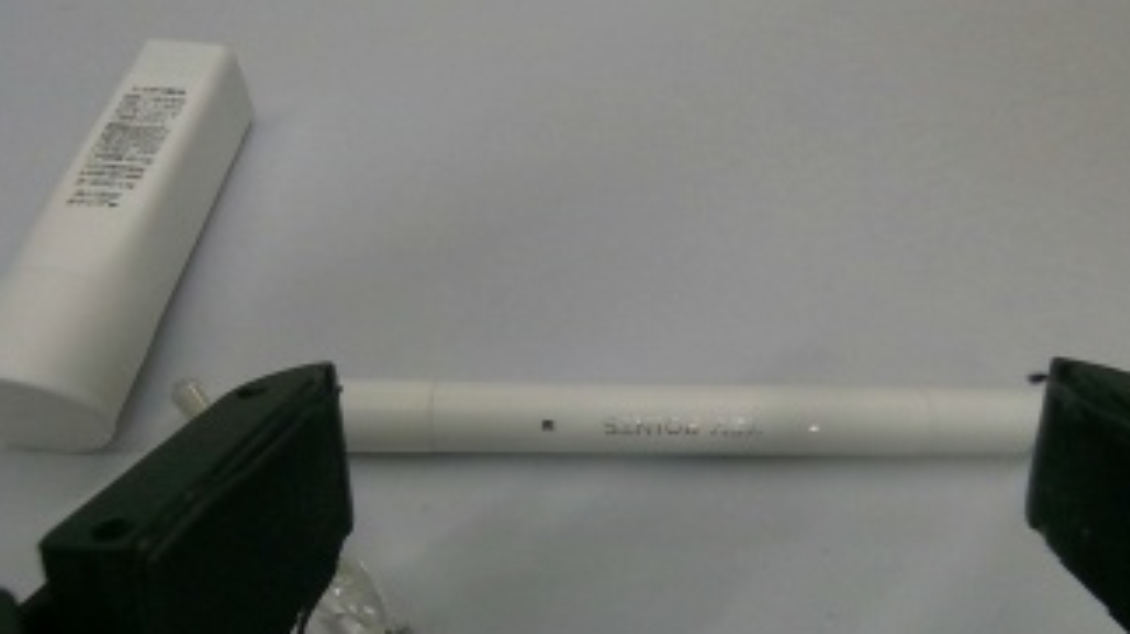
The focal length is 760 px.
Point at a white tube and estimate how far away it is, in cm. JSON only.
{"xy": [103, 243], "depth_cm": 13.2}
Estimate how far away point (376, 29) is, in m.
0.203
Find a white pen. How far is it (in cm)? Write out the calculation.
Pixel: (690, 422)
Edge pixels: (690, 452), (691, 386)
Apparent span = √((691 - 690)² + (452 - 386)²) = 66 px
Actual span ≈ 1.2 cm
Depth = focal length × actual span / apparent span = 760 × 1.2 / 66 = 13.8 cm
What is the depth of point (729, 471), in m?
0.142
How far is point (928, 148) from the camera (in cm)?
19.7
